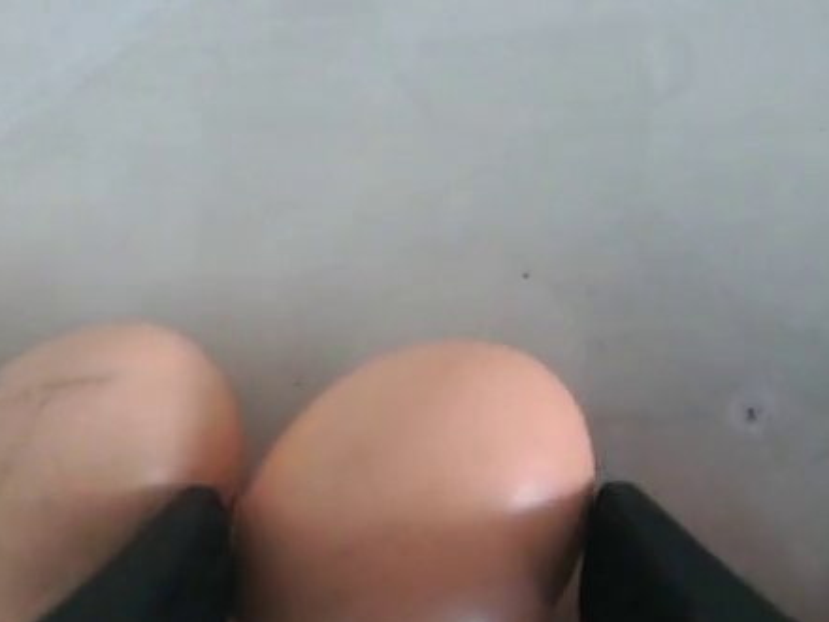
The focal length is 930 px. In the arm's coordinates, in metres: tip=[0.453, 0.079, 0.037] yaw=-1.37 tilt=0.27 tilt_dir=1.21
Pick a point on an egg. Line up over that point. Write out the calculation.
Egg: at (415, 536)
Going straight down, the gripper lands at: (405, 553)
Error right in the picture ≈ 0.004 m
Error up in the picture ≈ 0.008 m
Picture right, in the arm's axes = (cos(yaw), sin(yaw)) = (cos(-1.37), sin(-1.37)) = (0.199, -0.980)
Picture up, in the arm's axes = (-sin(yaw), cos(yaw)) = (0.980, 0.199)
Move = error right · picture right + error up · picture up = 0.004 · (0.199, -0.980) + 0.008 · (0.980, 0.199) = (0.009, -0.002) m
New position = tip + move = (0.453, 0.079) + (0.009, -0.002) = (0.462, 0.077) m
Length of the move = √(0.009² + (-0.002)²) = 0.009 m
Lined up before moving (within 0.02 m)? 0.009 < 0.02, so yes
